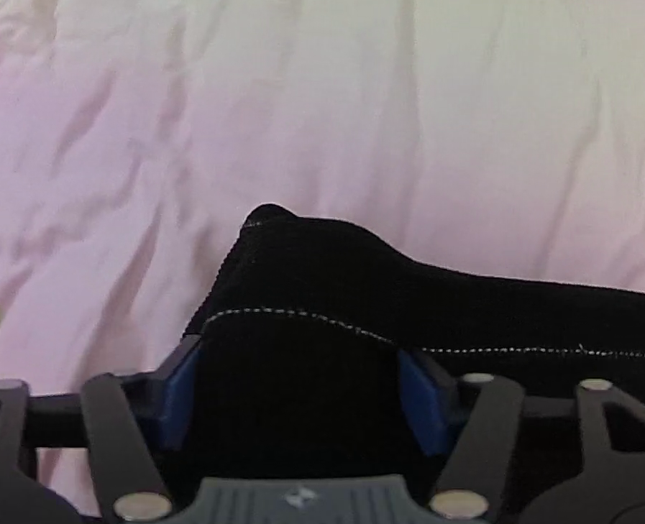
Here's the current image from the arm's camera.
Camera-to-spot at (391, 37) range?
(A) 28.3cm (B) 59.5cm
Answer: A
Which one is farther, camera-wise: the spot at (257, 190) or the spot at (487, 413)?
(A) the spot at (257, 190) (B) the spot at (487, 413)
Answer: A
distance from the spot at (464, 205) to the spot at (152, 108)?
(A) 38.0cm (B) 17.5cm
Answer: B
